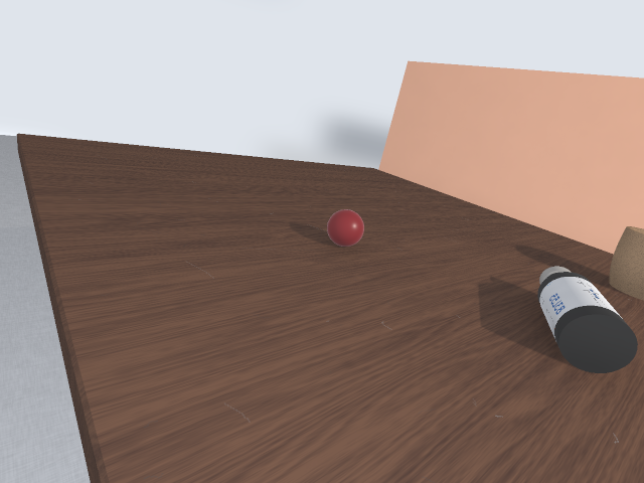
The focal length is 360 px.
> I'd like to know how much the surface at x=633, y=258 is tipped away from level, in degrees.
85°
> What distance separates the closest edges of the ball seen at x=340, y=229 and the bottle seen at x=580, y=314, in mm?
173 millimetres
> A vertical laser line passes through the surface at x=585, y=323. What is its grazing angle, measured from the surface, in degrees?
0°
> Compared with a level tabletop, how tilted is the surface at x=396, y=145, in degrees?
90°
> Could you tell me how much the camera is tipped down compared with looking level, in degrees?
20°
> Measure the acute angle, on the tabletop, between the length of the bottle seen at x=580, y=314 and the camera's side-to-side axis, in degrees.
68°
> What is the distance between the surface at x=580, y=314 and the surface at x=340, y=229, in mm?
208 millimetres
